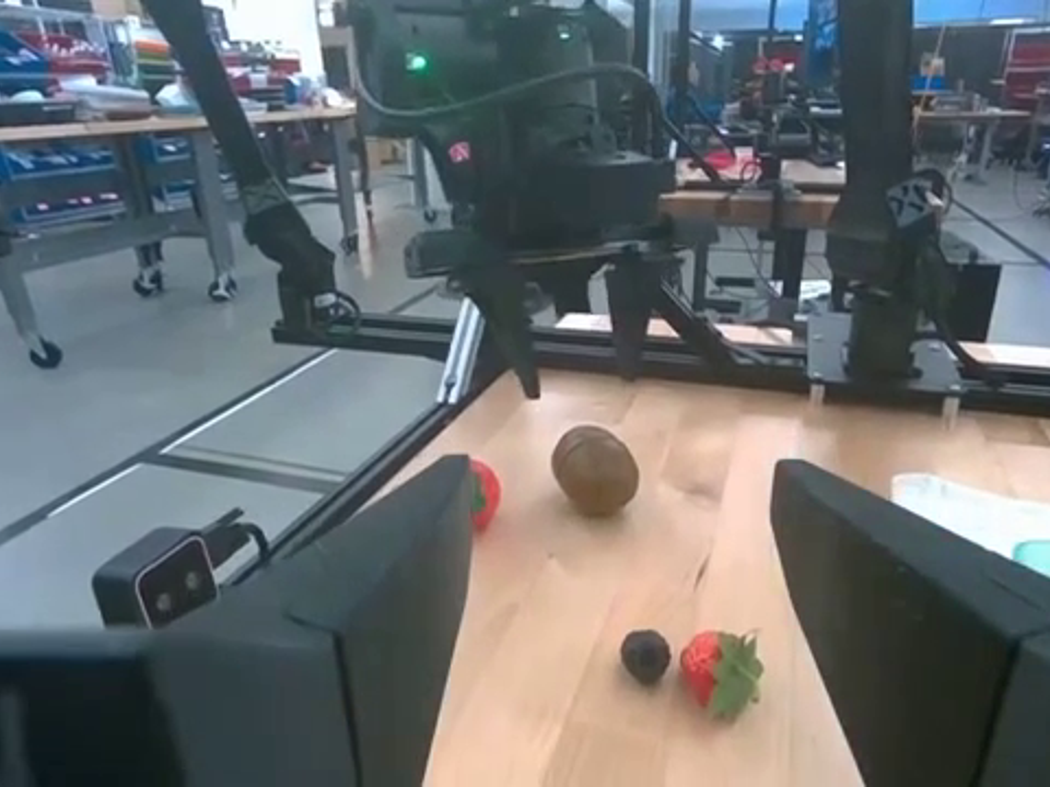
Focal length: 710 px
**Question:** Does the red toy strawberry @ (718,659) measure less than 0.79 inches in width?
**Answer:** No.

**Question:** which direction does the red toy strawberry @ (718,659) have to move sideways to be centered in the pic?
**Answer:** left

